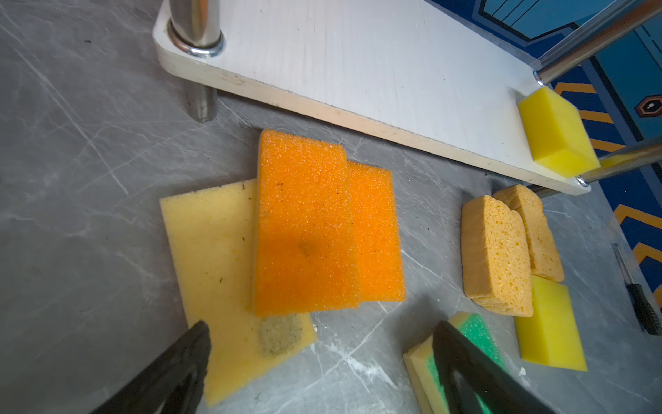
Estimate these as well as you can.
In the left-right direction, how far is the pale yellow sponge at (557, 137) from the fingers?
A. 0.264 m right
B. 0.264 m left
A.
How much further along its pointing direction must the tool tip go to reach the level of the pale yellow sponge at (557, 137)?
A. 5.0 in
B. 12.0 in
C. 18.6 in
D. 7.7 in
D.
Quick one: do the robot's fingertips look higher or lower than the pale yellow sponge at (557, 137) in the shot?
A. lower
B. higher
A.
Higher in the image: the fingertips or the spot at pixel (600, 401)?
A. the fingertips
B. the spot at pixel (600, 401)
A.
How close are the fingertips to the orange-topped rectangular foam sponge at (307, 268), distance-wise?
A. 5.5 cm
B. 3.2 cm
A.
